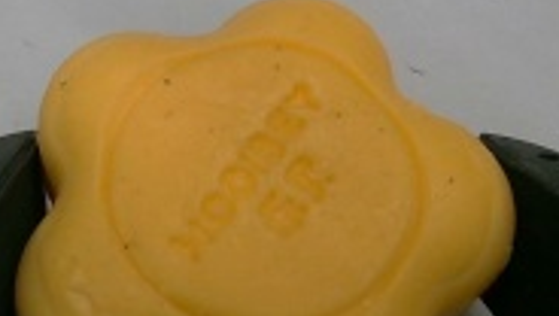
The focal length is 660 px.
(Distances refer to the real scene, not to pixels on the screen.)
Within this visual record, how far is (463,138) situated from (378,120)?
12mm

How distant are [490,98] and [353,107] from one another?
0.06 meters

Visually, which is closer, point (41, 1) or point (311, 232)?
point (311, 232)

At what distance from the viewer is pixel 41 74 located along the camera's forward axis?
0.12m

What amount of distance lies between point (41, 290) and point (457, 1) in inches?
4.03

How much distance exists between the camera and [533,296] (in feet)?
0.28

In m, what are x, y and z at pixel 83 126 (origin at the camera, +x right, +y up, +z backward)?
(-0.023, 0.004, -0.076)

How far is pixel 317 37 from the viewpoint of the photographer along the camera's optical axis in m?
0.08

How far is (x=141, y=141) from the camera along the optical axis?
7.4 cm

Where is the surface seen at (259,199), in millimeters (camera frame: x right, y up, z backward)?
(-2, -4, -73)

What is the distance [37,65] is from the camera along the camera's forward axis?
121mm

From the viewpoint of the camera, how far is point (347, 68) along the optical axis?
3.13 inches

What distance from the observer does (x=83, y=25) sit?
12.6cm

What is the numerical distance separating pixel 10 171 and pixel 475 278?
0.06 metres

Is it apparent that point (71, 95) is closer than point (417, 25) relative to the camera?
Yes

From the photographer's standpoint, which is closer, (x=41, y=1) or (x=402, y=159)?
(x=402, y=159)

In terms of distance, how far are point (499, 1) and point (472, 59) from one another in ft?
0.05

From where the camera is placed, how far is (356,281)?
0.232 feet

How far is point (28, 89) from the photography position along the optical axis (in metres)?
0.12

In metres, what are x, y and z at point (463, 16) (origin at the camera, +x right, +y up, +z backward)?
(0.036, 0.028, -0.136)

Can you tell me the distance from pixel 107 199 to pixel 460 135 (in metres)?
0.04
